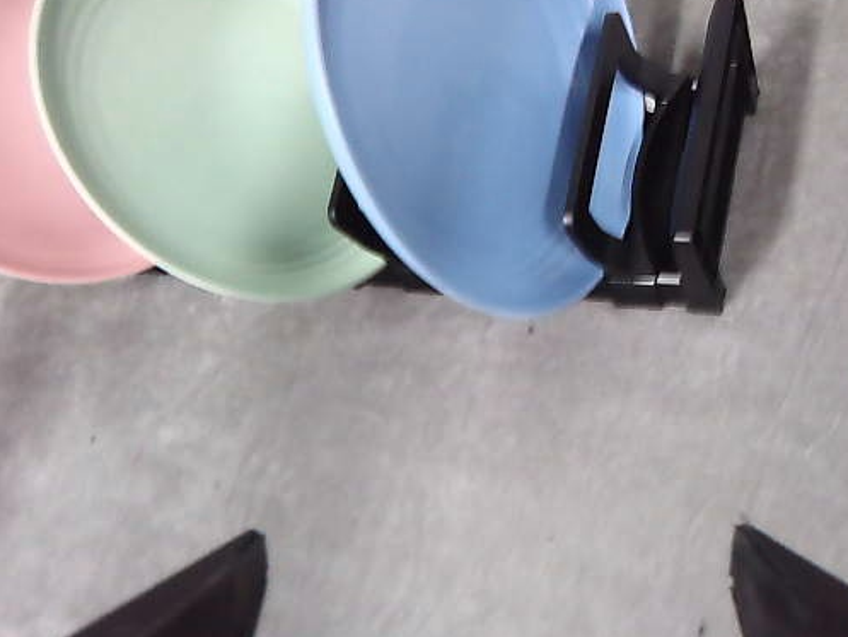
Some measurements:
Cutting the print down the middle and keeping only the right piece, would you still have most of the pink plate located at (16,217)?

No.

With the camera held level facing south, which way from centre lies the pink plate located at (16,217), east or west?

East.

Would turning the camera left reduce the error in centring the green plate located at (183,127)?

Yes.

